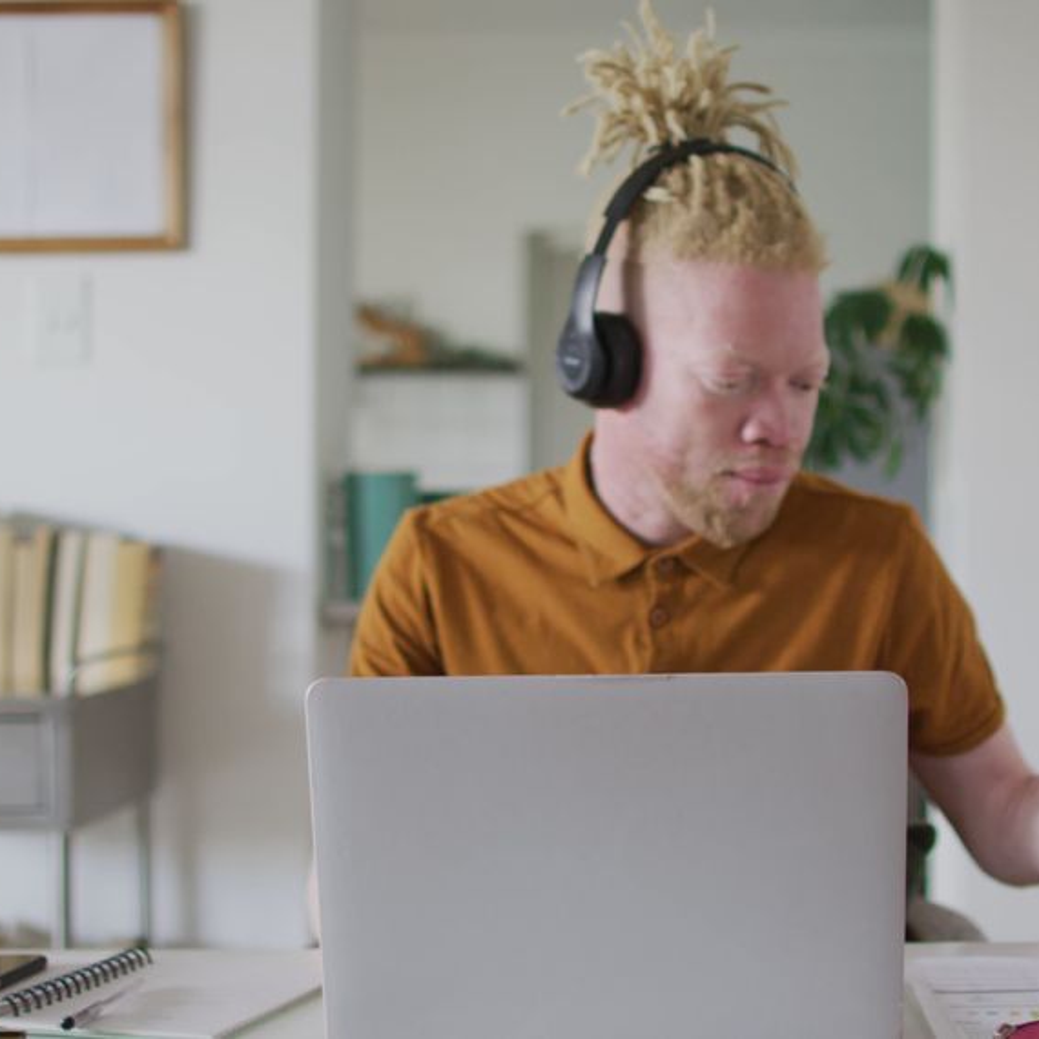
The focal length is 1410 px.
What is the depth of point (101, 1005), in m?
0.939
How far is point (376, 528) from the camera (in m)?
2.484
